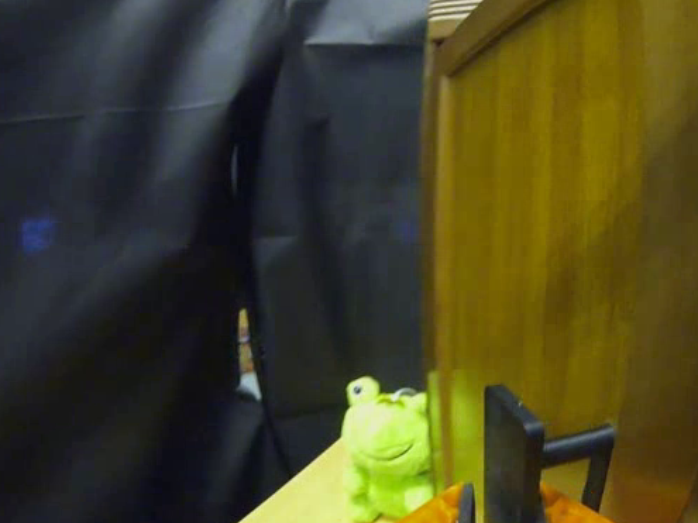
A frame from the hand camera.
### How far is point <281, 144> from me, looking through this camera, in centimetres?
65.2 cm.

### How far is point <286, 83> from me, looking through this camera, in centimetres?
63.9 cm.

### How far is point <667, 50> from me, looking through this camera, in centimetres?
7.0 cm.

